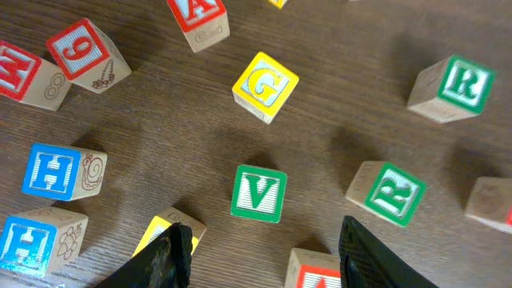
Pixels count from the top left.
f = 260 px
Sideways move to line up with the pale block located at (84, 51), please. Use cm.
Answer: Should be 10.5cm to the left.
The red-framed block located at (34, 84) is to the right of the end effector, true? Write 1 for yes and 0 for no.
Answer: 0
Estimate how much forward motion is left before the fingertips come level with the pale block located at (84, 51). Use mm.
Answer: The pale block located at (84, 51): 97mm.
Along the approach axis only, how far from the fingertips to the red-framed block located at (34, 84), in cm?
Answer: 8.8cm in the pointing direction.
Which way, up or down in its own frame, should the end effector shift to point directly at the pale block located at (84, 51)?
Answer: In the end effector's frame, pointing straight at the pale block located at (84, 51) requires the gripper to move up.
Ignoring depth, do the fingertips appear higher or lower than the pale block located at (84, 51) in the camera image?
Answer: In the camera image, the fingertips appear lower than the pale block located at (84, 51).
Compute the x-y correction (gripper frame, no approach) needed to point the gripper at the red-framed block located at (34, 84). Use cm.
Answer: It's 13.6cm to the left and 3.6cm up in the gripper's frame.
